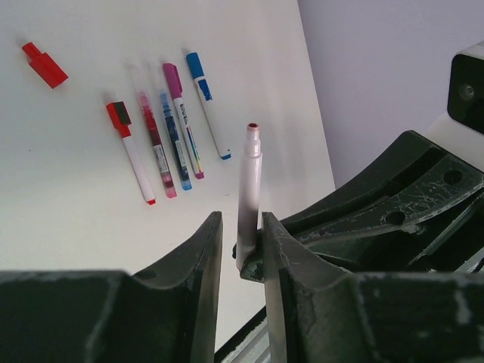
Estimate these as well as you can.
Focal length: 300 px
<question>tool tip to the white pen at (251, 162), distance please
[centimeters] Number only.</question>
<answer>3.5</answer>
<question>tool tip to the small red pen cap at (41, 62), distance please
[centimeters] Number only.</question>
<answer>20.9</answer>
